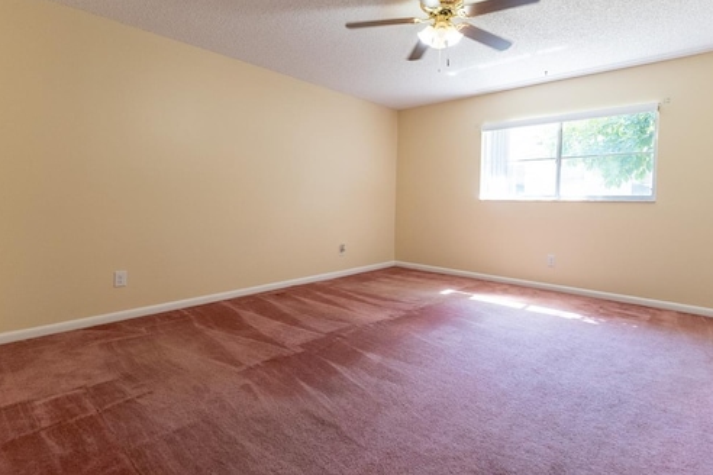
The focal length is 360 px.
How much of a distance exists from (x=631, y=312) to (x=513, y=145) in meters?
2.32

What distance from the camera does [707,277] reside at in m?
3.13

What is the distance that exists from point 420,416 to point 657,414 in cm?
119

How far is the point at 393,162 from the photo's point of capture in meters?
5.63

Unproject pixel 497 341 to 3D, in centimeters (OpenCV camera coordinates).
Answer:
(109, 77, 269)

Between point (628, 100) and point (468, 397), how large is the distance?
354 centimetres

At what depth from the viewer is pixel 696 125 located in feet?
10.1

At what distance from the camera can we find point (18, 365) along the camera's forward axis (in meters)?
2.42

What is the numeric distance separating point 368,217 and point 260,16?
10.2ft

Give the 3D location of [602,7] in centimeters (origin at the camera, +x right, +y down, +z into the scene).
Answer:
(179, -168, 235)

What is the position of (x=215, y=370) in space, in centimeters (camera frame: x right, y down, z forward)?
(-85, 80, 234)

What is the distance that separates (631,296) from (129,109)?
201 inches

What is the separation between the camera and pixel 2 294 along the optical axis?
2740 mm

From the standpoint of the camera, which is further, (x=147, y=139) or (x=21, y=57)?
(x=147, y=139)

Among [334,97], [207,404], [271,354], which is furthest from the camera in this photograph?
[334,97]

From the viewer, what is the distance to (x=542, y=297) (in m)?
3.82

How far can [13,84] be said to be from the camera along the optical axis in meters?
2.66

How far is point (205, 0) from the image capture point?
8.46ft

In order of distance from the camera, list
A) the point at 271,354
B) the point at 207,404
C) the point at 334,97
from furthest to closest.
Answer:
the point at 334,97 > the point at 271,354 > the point at 207,404

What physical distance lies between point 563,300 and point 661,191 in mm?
1454

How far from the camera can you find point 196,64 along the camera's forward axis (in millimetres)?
3454

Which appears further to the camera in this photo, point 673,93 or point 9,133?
point 673,93

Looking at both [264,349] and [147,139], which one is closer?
[264,349]
